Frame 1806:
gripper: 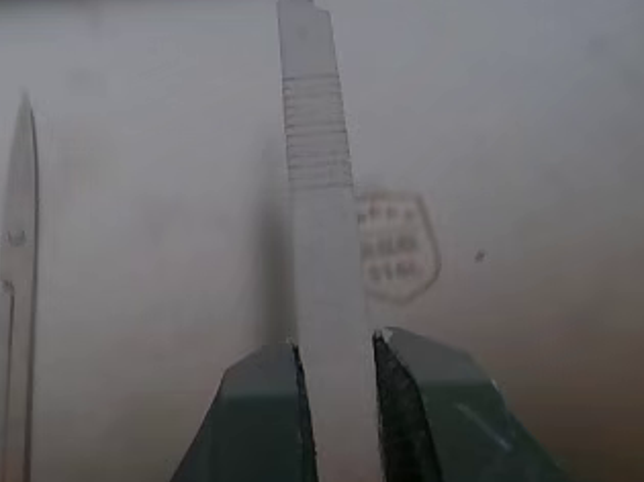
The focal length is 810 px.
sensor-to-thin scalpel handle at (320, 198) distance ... 10 cm.
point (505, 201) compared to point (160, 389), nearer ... Point (160, 389).
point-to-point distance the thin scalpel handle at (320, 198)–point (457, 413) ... 4 cm.
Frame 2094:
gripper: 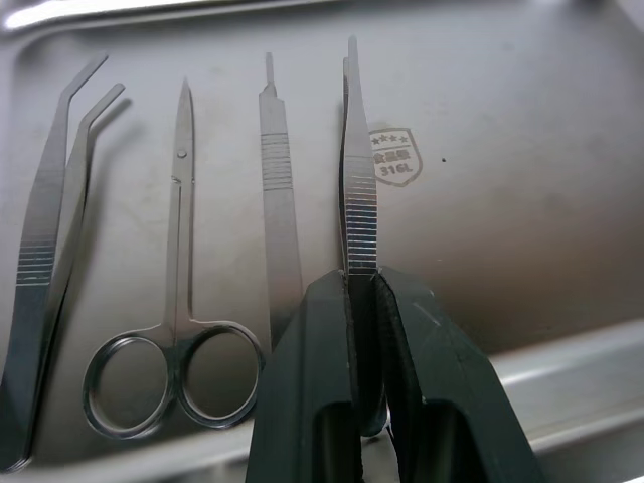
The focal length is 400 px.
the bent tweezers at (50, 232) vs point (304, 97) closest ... The bent tweezers at (50, 232).
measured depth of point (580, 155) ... 15 cm.
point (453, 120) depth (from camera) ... 15 cm.
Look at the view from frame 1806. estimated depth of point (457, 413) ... 7 cm.
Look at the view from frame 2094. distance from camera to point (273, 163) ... 13 cm.
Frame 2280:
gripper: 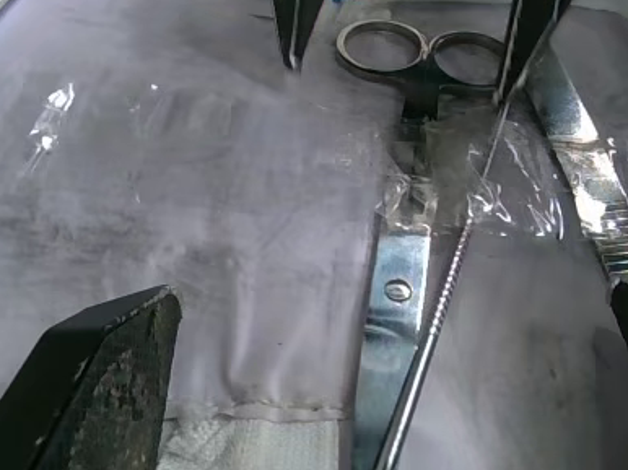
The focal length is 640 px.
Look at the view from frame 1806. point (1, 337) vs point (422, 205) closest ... Point (1, 337).
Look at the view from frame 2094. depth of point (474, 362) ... 6 cm.
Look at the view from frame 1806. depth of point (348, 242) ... 10 cm.
